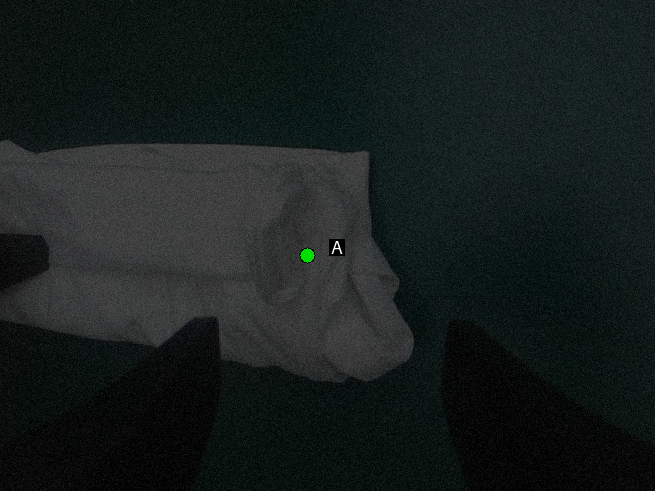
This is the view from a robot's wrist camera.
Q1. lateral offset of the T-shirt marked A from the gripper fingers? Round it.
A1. Left by 0.01 metres

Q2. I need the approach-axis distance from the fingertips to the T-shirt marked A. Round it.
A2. 0.12 metres

